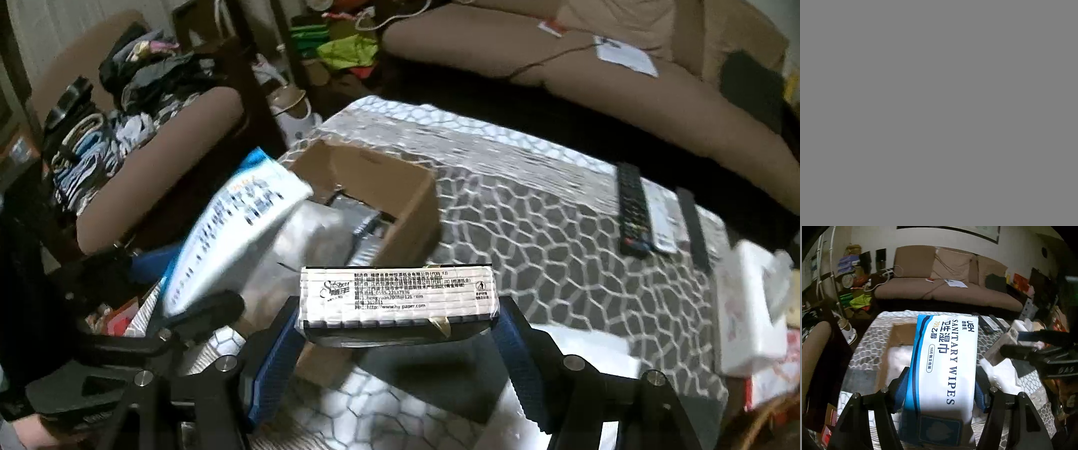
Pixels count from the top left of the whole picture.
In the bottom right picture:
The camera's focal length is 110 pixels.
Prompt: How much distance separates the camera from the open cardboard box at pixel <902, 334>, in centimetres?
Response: That's 32.7 centimetres.

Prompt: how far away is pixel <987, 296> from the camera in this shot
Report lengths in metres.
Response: 1.003 metres from the camera.

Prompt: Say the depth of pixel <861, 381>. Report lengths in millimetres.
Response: Depth: 259 millimetres.

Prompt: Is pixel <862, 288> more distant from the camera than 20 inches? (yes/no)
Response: yes

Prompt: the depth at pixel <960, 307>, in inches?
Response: The depth is 40.6 inches.

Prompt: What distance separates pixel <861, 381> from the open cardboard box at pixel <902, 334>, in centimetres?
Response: It's about 21.5 centimetres.

